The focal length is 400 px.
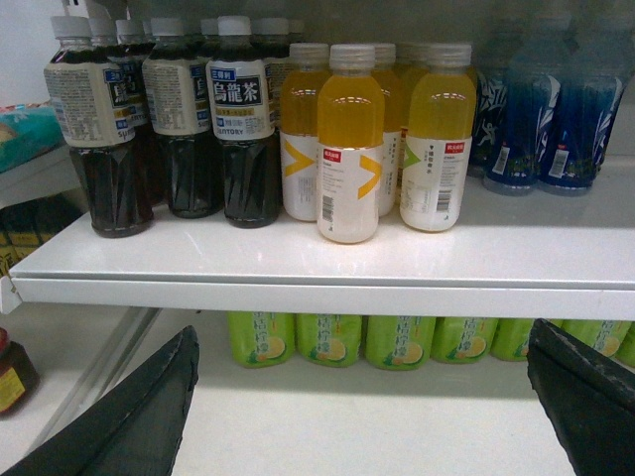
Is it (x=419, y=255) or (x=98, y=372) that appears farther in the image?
(x=98, y=372)

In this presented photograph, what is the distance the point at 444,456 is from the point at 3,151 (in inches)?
24.65

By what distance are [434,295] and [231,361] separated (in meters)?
0.385

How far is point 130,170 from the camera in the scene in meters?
0.410

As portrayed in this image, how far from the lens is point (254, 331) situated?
1.864 feet

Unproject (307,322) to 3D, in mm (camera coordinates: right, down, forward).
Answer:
(-25, 110, 570)

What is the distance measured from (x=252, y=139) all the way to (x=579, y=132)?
0.413 metres

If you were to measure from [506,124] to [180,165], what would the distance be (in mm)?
412

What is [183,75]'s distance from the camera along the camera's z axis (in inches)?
15.67

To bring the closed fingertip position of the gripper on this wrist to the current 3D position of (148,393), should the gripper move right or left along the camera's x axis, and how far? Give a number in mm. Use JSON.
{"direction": "left", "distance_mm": 42}

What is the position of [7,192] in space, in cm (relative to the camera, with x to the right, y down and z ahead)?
(-36.4, -6.2, 45.0)

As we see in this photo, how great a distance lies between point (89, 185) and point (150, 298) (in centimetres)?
13.8

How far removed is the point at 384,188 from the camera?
0.448 meters

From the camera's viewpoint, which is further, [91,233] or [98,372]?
[98,372]

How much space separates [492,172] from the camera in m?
0.544

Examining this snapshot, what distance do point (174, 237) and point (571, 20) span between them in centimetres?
53.3

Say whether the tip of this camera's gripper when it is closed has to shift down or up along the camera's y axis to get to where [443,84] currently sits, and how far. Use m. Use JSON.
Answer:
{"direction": "up", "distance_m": 0.177}

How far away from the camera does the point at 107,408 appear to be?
0.234ft

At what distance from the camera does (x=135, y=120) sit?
0.412m

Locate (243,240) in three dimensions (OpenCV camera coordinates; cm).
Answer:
(-8.7, -0.7, 42.8)

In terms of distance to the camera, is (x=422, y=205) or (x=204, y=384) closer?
(x=422, y=205)

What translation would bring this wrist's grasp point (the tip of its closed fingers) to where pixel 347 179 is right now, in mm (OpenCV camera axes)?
(13, -86, 273)

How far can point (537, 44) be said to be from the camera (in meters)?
0.474

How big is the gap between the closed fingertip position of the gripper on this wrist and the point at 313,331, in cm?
48.9

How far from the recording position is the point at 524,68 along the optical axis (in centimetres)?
48.6
